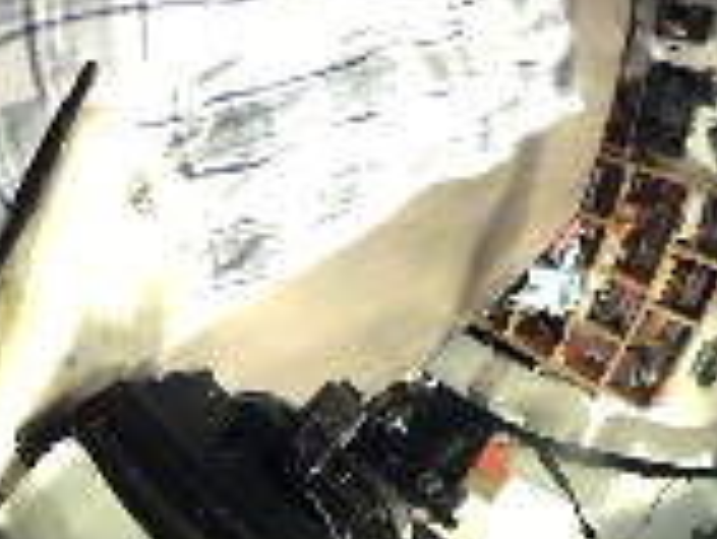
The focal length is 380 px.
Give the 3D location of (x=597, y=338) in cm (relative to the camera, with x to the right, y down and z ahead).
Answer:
(169.0, 58.1, 259.0)

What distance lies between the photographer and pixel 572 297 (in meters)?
1.809

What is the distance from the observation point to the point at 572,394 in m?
0.596

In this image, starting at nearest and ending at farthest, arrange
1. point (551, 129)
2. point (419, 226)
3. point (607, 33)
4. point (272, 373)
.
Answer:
point (272, 373), point (419, 226), point (551, 129), point (607, 33)

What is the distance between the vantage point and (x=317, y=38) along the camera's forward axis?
0.128 m

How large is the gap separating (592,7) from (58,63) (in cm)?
72.6

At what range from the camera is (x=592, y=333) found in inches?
102.30

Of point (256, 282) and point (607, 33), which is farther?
point (607, 33)

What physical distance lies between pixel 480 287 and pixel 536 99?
310mm

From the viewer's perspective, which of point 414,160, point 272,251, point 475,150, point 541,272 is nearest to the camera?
point 272,251

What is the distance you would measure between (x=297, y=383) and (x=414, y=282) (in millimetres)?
147

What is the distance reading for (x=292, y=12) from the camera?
0.117 m

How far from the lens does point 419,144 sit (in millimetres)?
201

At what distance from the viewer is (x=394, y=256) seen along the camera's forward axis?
1.101ft

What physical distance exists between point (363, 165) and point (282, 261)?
0.194 feet

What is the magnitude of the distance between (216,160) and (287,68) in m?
0.043

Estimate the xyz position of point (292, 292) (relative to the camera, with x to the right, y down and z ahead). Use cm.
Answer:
(-4.4, 1.6, 26.2)

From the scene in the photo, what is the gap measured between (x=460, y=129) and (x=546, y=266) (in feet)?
5.820

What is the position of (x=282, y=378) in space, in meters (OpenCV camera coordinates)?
(-0.058, 0.087, 0.305)

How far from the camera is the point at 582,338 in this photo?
8.727 feet

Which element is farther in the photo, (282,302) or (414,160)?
(282,302)

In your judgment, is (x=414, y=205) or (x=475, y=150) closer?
(x=475, y=150)

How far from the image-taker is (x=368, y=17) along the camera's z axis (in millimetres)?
142
